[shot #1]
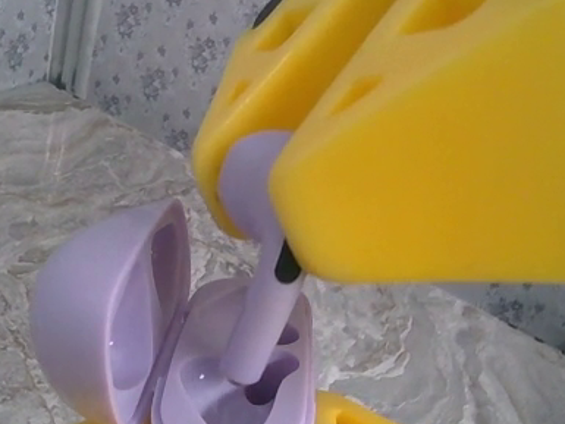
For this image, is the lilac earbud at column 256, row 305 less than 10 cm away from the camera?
yes
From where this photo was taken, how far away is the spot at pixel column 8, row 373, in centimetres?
36.4 cm
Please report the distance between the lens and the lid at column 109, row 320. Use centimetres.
6.1 cm
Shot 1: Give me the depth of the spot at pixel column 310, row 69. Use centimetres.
8.3 cm
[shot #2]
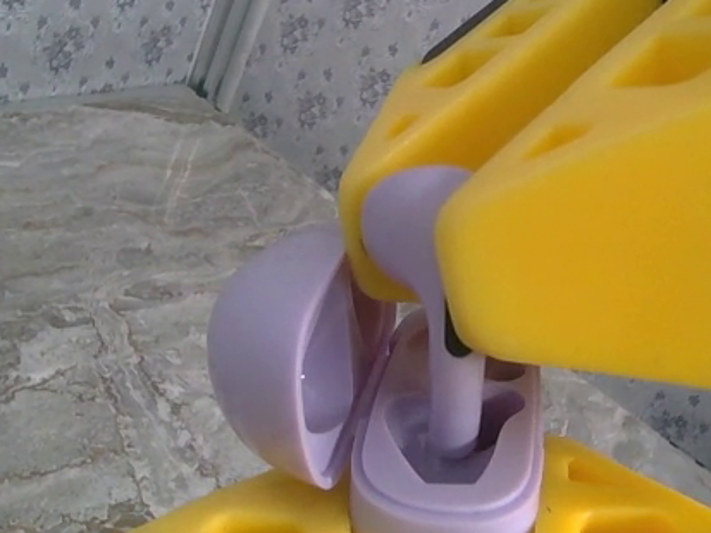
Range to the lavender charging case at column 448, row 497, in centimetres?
6.5 cm
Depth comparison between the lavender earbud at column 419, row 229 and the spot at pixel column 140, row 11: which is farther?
the spot at pixel column 140, row 11
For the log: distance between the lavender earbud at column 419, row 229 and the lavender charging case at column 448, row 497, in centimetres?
2.6 cm
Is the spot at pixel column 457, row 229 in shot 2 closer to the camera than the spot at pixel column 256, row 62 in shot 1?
yes
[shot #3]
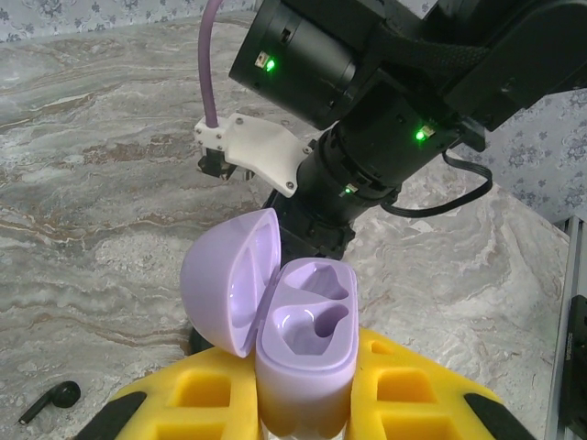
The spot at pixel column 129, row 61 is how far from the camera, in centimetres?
47.7 cm
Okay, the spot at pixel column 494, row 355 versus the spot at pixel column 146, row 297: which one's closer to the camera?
the spot at pixel column 146, row 297
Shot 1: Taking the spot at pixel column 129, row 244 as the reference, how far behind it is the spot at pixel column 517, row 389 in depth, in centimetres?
47.2 cm
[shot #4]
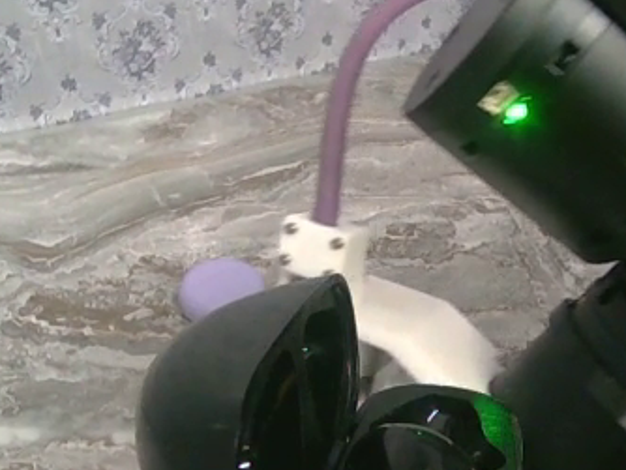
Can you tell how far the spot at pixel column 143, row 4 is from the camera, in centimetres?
59.1 cm
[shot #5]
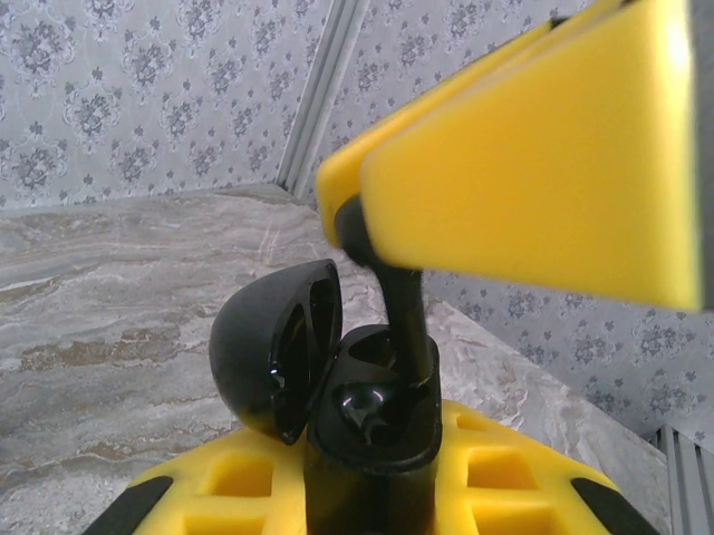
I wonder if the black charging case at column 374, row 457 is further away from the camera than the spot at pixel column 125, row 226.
no
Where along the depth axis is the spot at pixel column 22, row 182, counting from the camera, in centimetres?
47.8 cm
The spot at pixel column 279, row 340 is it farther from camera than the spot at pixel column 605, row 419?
no
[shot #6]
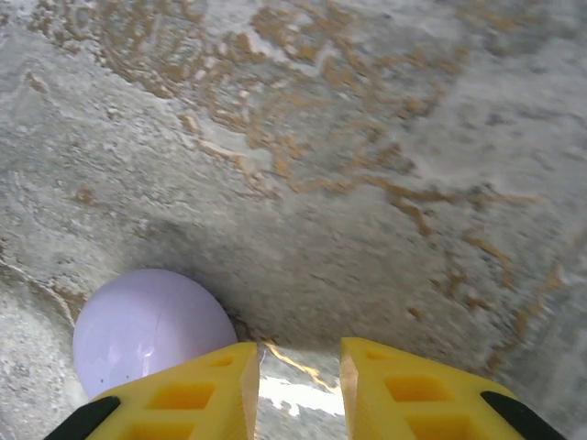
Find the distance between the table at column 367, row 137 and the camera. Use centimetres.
8.4 cm
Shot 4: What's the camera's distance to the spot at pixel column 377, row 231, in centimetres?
50.2 cm
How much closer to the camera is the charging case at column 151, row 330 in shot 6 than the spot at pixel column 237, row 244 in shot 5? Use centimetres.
48.6 cm
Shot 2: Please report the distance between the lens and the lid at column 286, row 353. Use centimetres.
6.5 cm
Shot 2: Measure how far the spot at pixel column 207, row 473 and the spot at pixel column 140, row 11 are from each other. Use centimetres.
49.1 cm
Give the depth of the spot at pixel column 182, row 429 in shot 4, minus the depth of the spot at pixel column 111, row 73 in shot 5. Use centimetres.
-42.4 cm
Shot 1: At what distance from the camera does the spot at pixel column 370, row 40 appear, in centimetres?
6.8 cm
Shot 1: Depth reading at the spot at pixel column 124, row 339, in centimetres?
7.1 cm
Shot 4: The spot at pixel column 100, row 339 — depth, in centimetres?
41.4 cm
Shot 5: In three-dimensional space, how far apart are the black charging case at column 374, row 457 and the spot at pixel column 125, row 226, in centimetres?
53.8 cm
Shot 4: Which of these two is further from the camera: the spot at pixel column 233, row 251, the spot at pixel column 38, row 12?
the spot at pixel column 38, row 12
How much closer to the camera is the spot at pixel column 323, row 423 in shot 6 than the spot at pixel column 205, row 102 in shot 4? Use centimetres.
51.9 cm
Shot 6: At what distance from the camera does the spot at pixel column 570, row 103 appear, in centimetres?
7.1 cm
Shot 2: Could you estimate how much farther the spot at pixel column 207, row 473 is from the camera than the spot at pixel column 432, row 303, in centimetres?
33.0 cm
